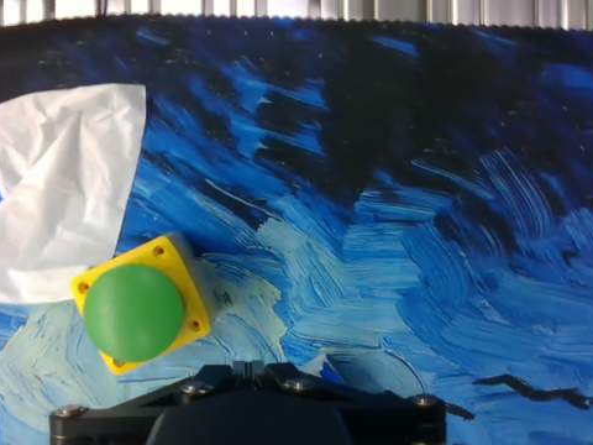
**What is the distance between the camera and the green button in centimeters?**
32.7 cm, roughly.

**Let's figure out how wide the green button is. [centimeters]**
5.8 cm, roughly.

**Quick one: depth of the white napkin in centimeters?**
The white napkin sits about 41.2 cm away.

